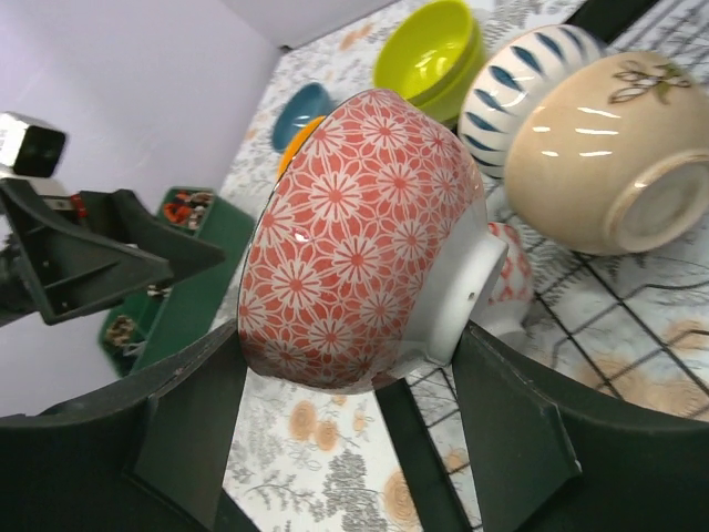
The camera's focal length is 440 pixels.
Question: teleop here, will the pink bowl seen at (348, 293) fit between the pads at 200 mm open? Write 1 for yes and 0 for no.
Answer: 1

Question: what depth is the blue-white floral bowl seen at (523, 72) at
No need to be exact.
Answer: 264 mm

Question: How far does the camera sit from the pink bowl seen at (348, 293)? No need to be exact.
Answer: 116 mm

